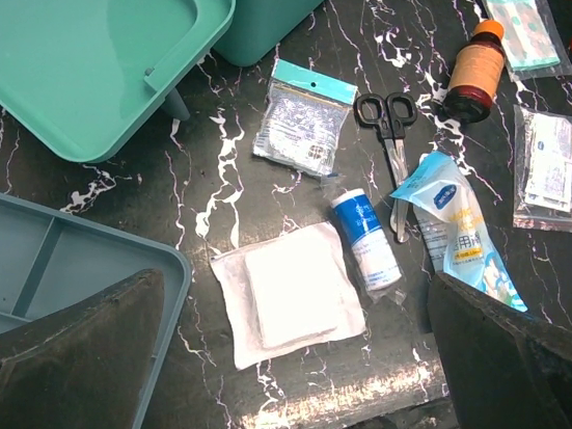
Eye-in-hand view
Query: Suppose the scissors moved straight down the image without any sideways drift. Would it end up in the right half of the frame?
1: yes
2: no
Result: 1
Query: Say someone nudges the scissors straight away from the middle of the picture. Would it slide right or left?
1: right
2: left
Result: 1
